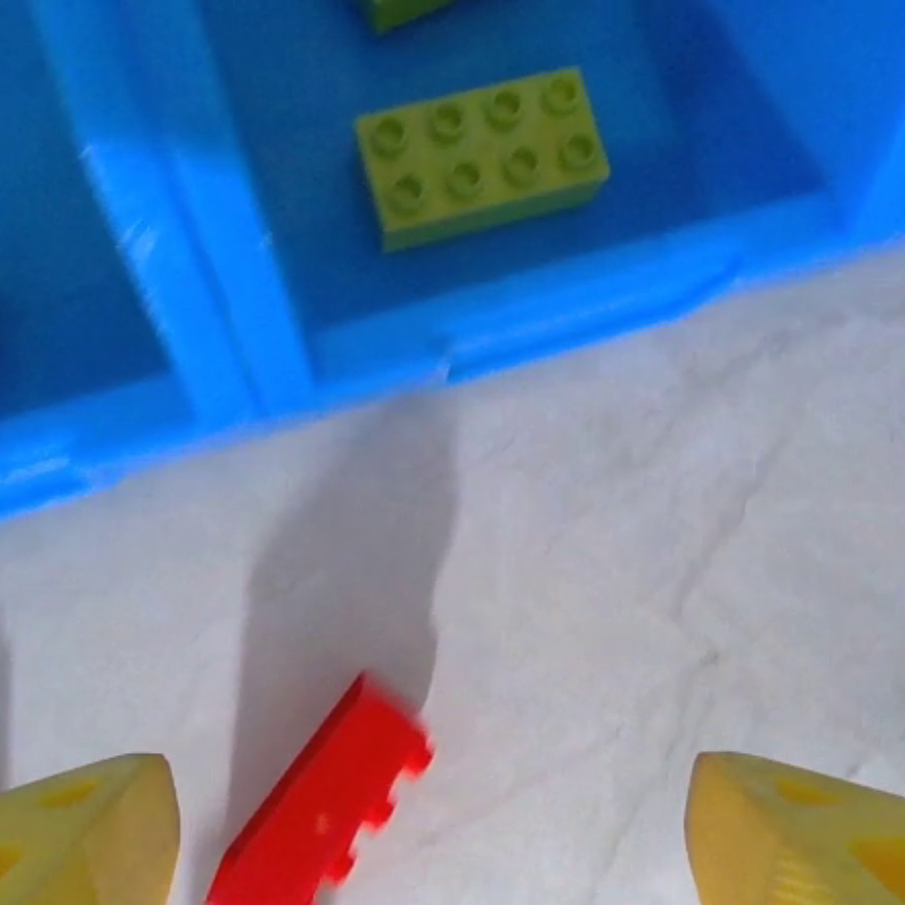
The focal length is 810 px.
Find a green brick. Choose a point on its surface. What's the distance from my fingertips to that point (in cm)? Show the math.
Where the fingertips would meet: pixel (431, 798), depth ≈ 9.3 cm
Green brick: pixel (510, 152), depth ≈ 21.0 cm
Forward = object depth − fingertip depth = 21.0 − 9.3 = 11.7 cm
Right of the fingertips ≈ 2.2 cm
Down from the fingertips ≈ -12.5 cm
Straight-line distance = √(forward² + right² + down²) = √(11.7² + 2.2² + (-12.5)²) = 17.3 cm
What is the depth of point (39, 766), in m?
0.214
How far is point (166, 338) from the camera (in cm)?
14.8
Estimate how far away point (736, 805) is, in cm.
7.9
